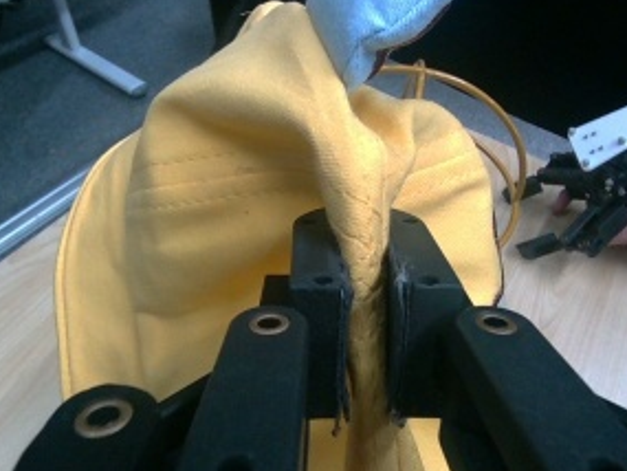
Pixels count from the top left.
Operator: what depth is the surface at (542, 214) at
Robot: 0.556 meters
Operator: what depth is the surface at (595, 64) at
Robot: 1.252 meters
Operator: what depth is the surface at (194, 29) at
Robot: 1.934 meters
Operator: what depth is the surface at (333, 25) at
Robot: 0.101 meters
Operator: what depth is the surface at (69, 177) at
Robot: 1.378 meters
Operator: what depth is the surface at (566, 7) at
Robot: 1.209 meters
